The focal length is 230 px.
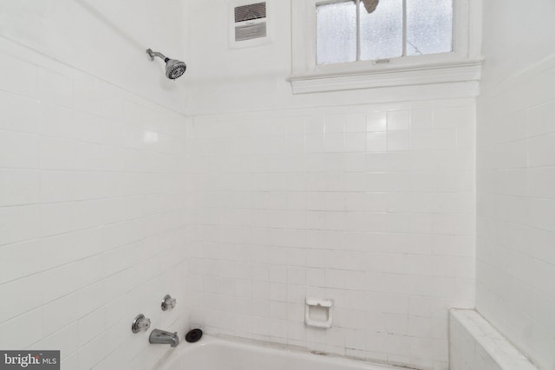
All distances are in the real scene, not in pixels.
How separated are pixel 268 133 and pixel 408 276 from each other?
1.10 metres

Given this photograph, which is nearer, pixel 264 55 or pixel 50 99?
pixel 50 99

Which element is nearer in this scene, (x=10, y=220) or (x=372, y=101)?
(x=10, y=220)

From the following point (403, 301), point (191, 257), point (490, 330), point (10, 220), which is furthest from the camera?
point (191, 257)

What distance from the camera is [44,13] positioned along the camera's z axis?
75cm

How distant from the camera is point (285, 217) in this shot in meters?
1.37

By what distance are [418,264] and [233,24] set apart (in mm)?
1715

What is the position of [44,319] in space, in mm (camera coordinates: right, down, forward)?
(-734, 424, 740)

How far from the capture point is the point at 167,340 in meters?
1.15

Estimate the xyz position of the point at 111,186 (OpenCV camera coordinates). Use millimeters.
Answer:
(-691, 7, 977)

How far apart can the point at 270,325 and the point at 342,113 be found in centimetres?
130

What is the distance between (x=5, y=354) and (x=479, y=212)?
6.05ft

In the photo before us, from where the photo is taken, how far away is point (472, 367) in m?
1.01

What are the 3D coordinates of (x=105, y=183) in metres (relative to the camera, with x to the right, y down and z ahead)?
(-0.70, -0.01, 0.95)

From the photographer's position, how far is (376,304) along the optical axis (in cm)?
127

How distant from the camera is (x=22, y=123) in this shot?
69cm

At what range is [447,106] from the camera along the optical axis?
1.18 m

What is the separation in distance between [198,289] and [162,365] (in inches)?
15.6

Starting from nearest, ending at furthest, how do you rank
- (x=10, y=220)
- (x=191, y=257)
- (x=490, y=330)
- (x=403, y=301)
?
(x=10, y=220), (x=490, y=330), (x=403, y=301), (x=191, y=257)

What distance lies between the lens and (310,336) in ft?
4.42

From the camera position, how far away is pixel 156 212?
48.3 inches

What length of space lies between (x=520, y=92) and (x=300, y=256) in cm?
119

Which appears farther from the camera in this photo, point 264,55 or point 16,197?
point 264,55
